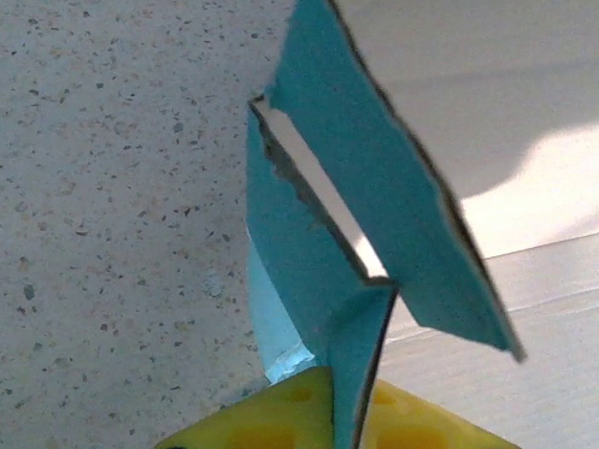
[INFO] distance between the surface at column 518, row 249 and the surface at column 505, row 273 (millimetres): 13
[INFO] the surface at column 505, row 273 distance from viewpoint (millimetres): 195
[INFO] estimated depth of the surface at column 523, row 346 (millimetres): 180
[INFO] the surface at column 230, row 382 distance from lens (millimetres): 167
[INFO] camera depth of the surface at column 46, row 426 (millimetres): 155
